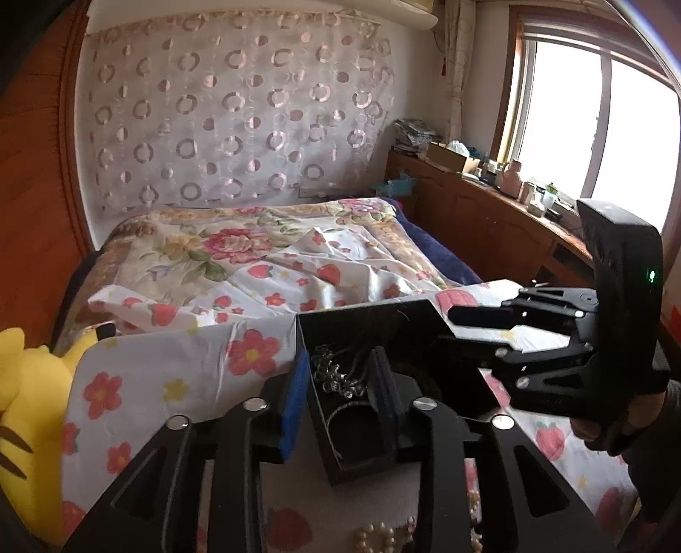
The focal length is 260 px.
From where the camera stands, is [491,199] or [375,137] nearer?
[491,199]

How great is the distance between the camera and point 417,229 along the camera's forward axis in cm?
116.6

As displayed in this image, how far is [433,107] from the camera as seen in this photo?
175.8 centimetres

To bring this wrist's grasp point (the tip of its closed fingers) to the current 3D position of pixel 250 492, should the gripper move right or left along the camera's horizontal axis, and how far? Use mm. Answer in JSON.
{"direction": "left", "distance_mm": 21}

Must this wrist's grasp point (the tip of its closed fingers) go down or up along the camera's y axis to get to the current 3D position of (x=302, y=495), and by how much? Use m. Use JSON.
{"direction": "down", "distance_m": 0.111}

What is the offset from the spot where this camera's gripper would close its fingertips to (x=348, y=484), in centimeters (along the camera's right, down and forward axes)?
(0.6, 10.8, 2.2)

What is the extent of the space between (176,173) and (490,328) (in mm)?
1951

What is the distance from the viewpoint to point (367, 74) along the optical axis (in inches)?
57.70

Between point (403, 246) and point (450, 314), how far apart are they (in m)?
0.880

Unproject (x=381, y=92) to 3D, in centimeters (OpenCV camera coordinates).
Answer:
(31.6, -152.5, 159.9)

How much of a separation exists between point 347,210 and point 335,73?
3.844ft

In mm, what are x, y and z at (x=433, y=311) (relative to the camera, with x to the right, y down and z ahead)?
(87, 20, 233)

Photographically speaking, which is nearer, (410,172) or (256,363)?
(256,363)

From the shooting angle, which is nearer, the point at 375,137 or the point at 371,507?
the point at 371,507

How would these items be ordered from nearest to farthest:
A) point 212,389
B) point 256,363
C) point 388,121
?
point 212,389 → point 256,363 → point 388,121

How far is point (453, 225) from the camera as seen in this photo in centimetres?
156.7

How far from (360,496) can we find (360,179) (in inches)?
84.40

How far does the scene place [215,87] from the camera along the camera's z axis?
3.856 ft

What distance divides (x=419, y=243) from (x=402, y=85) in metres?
1.553

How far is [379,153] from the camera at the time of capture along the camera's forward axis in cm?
194.4

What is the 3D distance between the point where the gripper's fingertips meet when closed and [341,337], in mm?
102

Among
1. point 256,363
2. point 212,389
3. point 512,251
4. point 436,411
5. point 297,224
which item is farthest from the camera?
point 512,251

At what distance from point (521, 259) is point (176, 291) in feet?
5.067

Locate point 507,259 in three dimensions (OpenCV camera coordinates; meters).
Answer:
(0.935, -0.168, 1.243)

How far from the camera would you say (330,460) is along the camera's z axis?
135 millimetres

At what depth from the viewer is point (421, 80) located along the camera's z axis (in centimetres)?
161.5

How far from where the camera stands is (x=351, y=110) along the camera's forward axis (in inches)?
64.01
